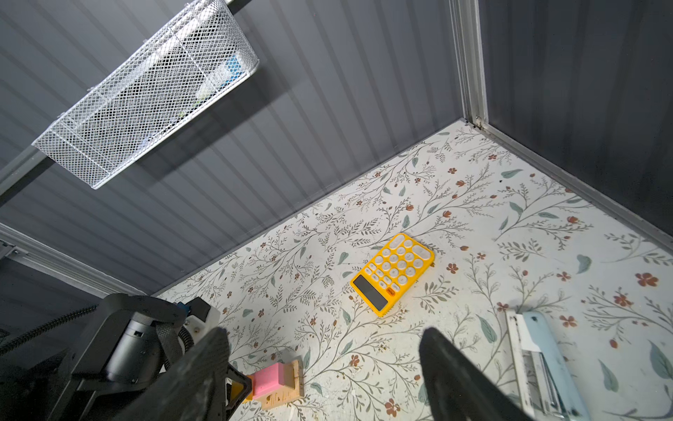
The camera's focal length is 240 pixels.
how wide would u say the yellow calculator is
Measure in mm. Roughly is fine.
82
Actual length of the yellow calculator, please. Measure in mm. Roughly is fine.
138
